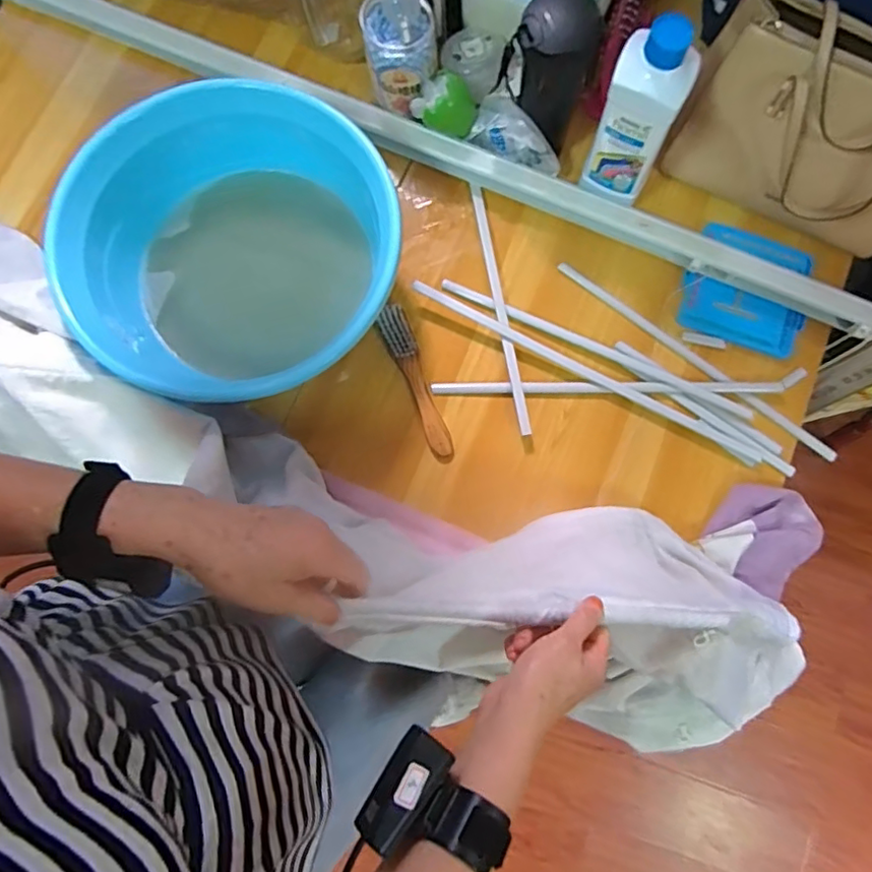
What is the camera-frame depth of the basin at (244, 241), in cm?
68.5
